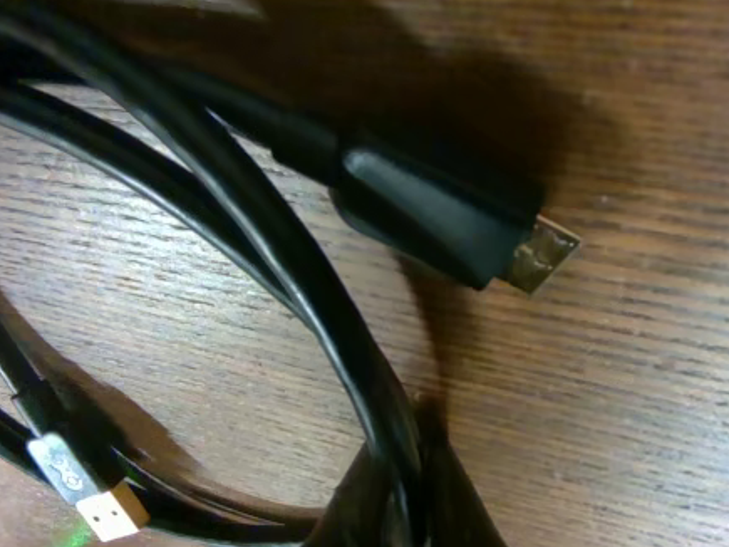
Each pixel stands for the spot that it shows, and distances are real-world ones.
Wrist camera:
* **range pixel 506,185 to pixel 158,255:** 6 cm
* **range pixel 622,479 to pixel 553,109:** 6 cm
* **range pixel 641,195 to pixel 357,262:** 4 cm
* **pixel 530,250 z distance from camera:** 7 cm
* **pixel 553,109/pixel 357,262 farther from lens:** pixel 357,262
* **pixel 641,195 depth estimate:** 6 cm
